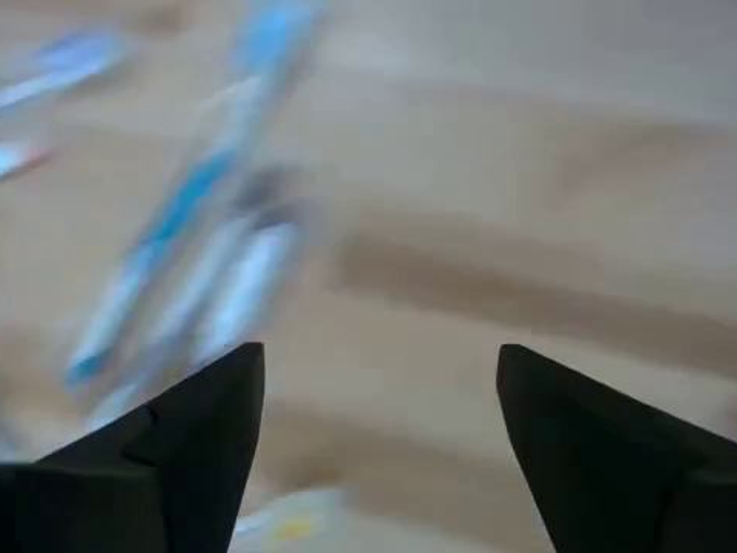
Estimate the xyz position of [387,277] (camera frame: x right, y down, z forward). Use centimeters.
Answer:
(0.7, 0.0, 20.0)

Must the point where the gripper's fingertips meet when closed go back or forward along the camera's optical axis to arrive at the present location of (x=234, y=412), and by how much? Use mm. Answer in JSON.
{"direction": "back", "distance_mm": 28}

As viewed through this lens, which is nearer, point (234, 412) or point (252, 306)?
point (234, 412)

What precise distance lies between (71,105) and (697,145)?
0.248 m

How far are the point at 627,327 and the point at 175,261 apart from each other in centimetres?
18.0

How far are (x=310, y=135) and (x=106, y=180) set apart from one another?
0.092 metres

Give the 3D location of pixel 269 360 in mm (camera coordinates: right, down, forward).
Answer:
(-42, 35, 207)

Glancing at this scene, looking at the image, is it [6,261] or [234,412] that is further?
[6,261]

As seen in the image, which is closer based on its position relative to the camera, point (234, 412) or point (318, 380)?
point (234, 412)

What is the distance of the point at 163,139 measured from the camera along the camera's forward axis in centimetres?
20.5

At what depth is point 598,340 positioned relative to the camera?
0.193 meters

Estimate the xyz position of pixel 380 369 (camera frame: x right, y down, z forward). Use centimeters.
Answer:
(0.4, 3.8, 20.3)

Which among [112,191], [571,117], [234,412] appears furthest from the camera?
[112,191]

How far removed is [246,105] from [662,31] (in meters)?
0.156

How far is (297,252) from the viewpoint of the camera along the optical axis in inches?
7.97

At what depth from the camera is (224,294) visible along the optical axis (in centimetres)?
20.5

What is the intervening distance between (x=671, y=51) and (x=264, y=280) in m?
0.172

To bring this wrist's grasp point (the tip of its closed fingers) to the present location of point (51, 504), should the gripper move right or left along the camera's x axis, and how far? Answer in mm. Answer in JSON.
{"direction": "left", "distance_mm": 29}

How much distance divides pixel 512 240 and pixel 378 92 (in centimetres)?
7.7

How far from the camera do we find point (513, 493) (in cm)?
20.1

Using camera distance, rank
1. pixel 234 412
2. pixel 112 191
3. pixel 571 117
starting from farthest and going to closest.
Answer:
1. pixel 112 191
2. pixel 571 117
3. pixel 234 412

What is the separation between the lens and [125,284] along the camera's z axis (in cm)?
21.0

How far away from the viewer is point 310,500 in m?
0.210

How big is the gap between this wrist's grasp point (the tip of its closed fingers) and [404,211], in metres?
0.099

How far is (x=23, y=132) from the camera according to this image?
210 millimetres

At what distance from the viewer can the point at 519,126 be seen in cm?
19.1

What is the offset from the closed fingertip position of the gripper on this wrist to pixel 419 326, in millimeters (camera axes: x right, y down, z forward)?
(17, 1, 90)
